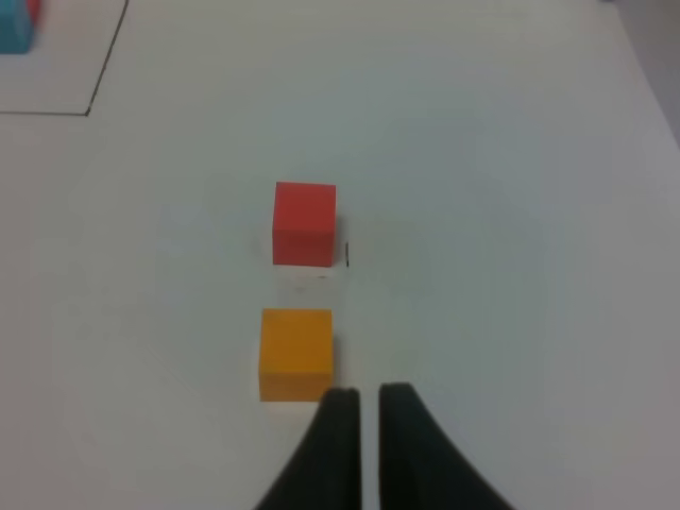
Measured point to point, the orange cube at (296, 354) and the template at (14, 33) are 15.0 inches apart.
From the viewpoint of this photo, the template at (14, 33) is 21.0 inches away.
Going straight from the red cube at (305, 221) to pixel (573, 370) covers 7.5 inches.
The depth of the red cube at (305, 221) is 16.2 inches.
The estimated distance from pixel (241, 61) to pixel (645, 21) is 16.1 inches.
